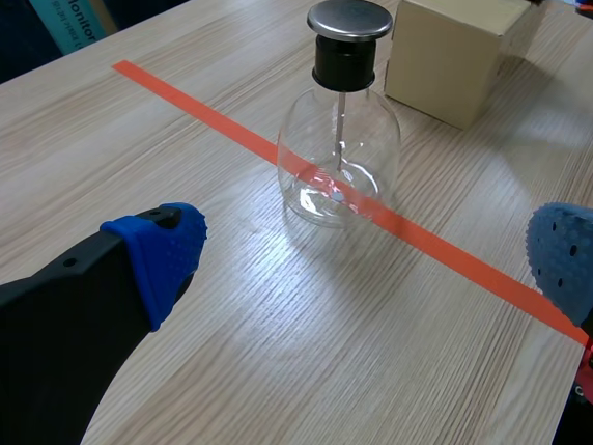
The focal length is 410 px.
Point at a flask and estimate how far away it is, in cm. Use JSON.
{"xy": [339, 131], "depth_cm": 26.7}
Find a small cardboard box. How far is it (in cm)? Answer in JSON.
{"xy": [461, 30], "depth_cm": 34.4}
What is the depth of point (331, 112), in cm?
26.3
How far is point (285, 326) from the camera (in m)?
0.28
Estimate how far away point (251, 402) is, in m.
0.24
